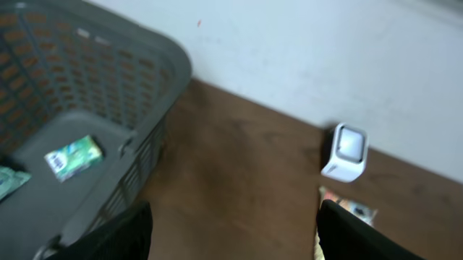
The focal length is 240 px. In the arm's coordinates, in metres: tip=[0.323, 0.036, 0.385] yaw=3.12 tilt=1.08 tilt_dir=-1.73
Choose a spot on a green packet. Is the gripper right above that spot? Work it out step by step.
Green packet: at (74, 157)
Going straight down, the gripper lands: below the picture
Gap right in the picture ≈ -0.202 m
Gap up in the picture ≈ 0.166 m
Picture right, in the arm's axes = (cos(yaw), sin(yaw)) = (cos(3.12), sin(3.12)) = (-1.000, 0.022)
Picture up, in the arm's axes = (-sin(yaw), cos(yaw)) = (-0.022, -1.000)
Move = gap right × picture right + gap up × picture up = -0.202 × (-1.000, 0.022) + 0.166 × (-0.022, -1.000) = (0.198, -0.170) m
Target = tip + move = (0.323, 0.036) + (0.198, -0.170) = (0.521, -0.134) m
Length of the move = √(0.198² + (-0.170)²) = 0.261 m
Lined up (within 0.02 m)? 0.261 ≥ 0.02, so no
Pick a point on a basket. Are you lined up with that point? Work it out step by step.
Basket: at (95, 73)
Going straight down, the gripper lands: below the picture
Gap right in the picture ≈ -0.181 m
Gap up in the picture ≈ 0.274 m
Picture right, in the arm's axes = (cos(yaw), sin(yaw)) = (cos(3.12), sin(3.12)) = (-1.000, 0.022)
Picture up, in the arm's axes = (-sin(yaw), cos(yaw)) = (-0.022, -1.000)
Move = gap right × picture right + gap up × picture up = -0.181 × (-1.000, 0.022) + 0.274 × (-0.022, -1.000) = (0.175, -0.278) m
Target = tip + move = (0.323, 0.036) + (0.175, -0.278) = (0.498, -0.242) m
Length of the move = √(0.175² + (-0.278)²) = 0.328 m
Lined up (within 0.02 m)? 0.328 ≥ 0.02, so no
